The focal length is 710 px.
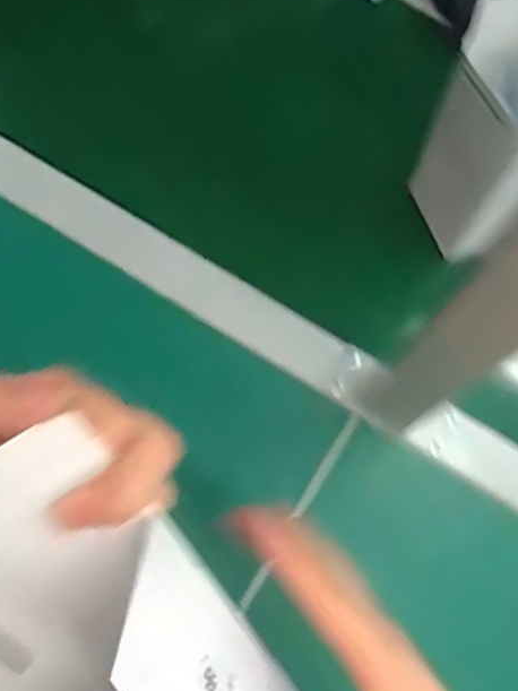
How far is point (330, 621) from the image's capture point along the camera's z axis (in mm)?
279

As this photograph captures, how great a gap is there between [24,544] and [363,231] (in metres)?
0.850

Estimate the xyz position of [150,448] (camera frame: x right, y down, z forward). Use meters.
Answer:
(-0.035, 0.034, 0.232)

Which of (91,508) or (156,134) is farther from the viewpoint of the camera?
(156,134)

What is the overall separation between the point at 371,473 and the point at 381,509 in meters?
0.027

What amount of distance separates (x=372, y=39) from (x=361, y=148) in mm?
141

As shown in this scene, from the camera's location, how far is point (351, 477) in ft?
1.743

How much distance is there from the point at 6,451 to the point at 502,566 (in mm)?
395

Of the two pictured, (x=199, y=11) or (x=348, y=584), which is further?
(x=199, y=11)

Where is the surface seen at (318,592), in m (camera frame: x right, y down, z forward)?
(0.024, 0.099, 0.284)

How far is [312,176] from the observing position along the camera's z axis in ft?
3.192

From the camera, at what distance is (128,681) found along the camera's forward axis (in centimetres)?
20.4

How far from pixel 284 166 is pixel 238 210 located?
0.286 feet

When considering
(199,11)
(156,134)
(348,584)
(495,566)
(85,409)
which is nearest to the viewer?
(85,409)

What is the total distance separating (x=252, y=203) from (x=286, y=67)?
7.27 inches

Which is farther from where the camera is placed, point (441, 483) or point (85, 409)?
point (441, 483)

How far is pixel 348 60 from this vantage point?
895mm

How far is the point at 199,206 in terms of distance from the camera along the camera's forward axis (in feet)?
3.132

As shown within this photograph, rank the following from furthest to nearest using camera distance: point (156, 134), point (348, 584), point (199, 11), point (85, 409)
point (156, 134) > point (199, 11) > point (348, 584) > point (85, 409)

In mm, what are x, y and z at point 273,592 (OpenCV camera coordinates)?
(10, 169, 485)

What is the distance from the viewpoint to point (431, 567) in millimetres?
512

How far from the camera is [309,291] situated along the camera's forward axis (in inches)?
40.94

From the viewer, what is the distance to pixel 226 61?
0.844 m
